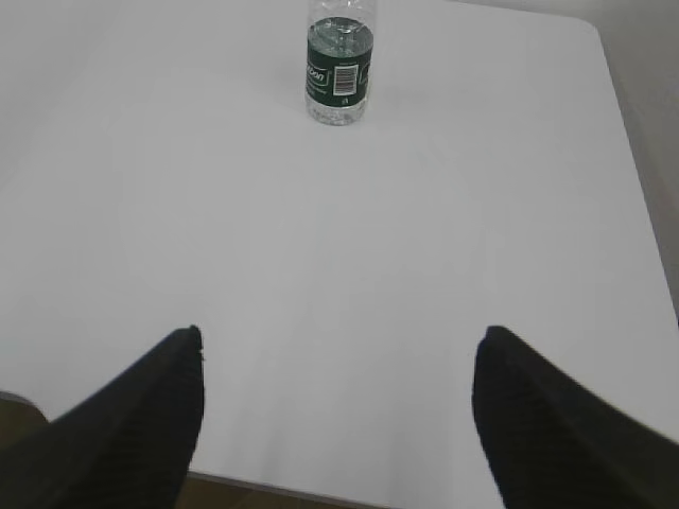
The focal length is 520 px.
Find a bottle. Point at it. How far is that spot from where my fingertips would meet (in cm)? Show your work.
Where the fingertips would meet: at (337, 344), depth ≈ 12.1 cm
Bottle: at (341, 25), depth ≈ 42.9 cm
Forward = object depth − fingertip depth = 42.9 − 12.1 = 30.8 cm
Right of the fingertips ≈ 0.0 cm
Down from the fingertips ≈ -19.7 cm
Total distance = √(forward² + right² + down²) = √(30.8² + 0.0² + (-19.7)²) = 36.6 cm
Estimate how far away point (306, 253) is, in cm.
40.7
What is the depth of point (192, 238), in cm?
40.8
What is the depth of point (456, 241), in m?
0.42
